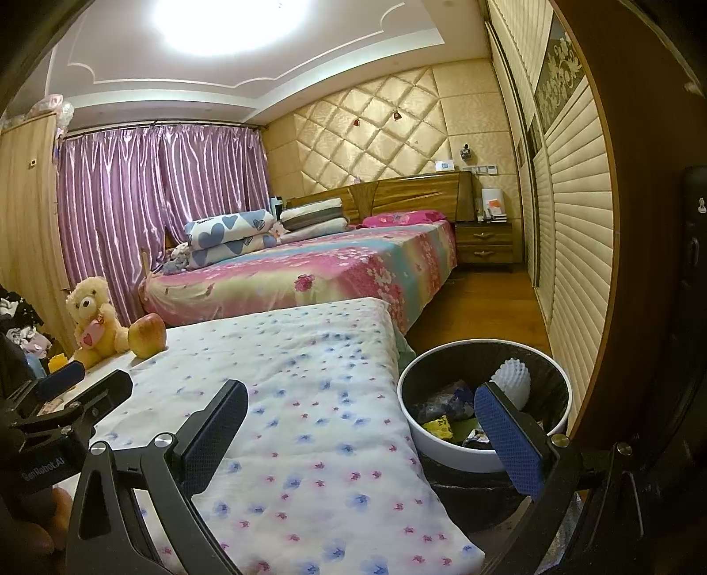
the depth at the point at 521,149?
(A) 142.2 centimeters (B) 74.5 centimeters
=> A
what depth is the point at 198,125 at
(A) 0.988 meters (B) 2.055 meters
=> B
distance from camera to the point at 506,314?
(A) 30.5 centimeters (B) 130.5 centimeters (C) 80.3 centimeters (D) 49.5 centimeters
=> B
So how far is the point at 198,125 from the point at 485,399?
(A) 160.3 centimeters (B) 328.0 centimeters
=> B
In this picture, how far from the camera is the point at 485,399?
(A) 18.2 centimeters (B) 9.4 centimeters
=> B
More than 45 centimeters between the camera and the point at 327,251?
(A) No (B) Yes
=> B
